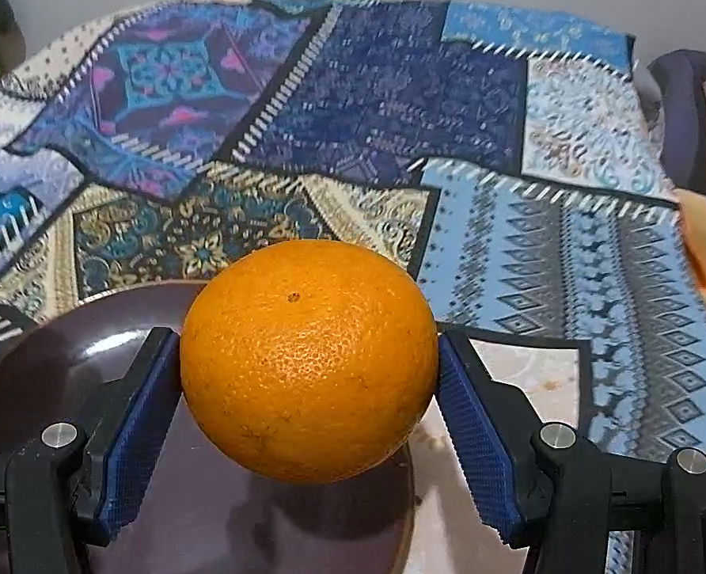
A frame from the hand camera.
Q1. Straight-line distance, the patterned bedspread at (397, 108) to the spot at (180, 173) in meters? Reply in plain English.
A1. Straight-line distance, the patterned bedspread at (397, 108) to the spot at (180, 173): 0.167 meters.

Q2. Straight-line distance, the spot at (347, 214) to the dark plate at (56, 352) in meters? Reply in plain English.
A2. Straight-line distance, the spot at (347, 214) to the dark plate at (56, 352): 0.183 meters.

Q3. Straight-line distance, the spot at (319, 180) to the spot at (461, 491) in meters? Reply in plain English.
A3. Straight-line distance, the spot at (319, 180) to the spot at (461, 491): 0.211 meters.

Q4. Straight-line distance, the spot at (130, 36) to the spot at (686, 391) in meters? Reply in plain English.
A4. Straight-line distance, the spot at (130, 36) to the spot at (686, 391): 0.514 meters.

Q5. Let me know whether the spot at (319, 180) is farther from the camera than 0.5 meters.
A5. nope

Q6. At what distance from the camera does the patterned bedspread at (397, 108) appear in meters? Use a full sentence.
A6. The z-distance from the camera to the patterned bedspread at (397, 108) is 0.348 meters.

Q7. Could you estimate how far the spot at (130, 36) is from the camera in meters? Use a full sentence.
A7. Along the camera's viewing axis, the spot at (130, 36) is 0.392 meters out.

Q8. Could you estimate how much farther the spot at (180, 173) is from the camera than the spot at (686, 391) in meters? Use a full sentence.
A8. Along the optical axis, the spot at (180, 173) is offset behind the spot at (686, 391) by 0.134 meters.

